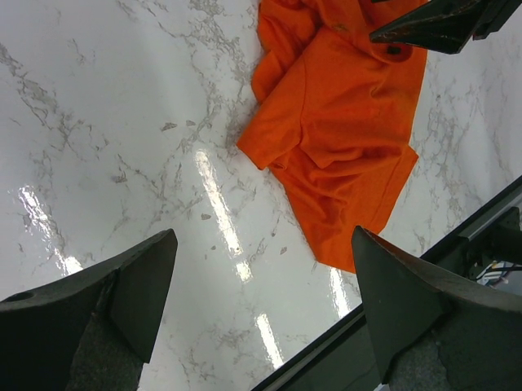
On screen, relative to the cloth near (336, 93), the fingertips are lower.
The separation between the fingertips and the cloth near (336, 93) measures 9.7 inches.
